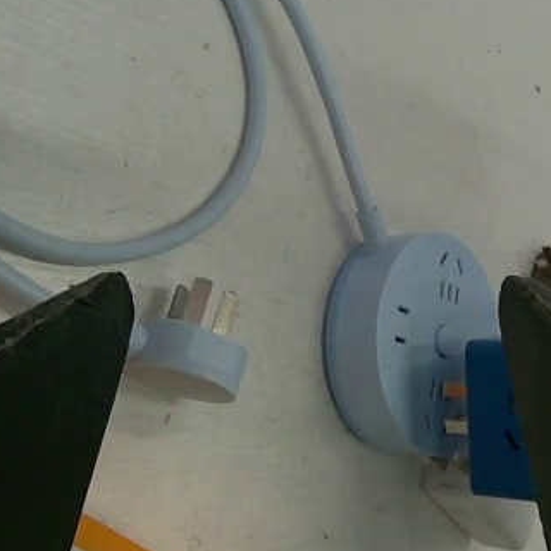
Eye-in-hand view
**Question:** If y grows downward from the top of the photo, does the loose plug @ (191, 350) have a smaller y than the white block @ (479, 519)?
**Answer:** yes

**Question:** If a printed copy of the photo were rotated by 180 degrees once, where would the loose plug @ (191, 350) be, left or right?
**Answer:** right

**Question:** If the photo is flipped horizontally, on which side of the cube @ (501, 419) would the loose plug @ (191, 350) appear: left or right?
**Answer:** right

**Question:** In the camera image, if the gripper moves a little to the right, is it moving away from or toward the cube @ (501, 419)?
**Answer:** toward

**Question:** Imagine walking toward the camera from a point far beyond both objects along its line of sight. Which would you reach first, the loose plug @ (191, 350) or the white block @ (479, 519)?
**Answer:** the white block

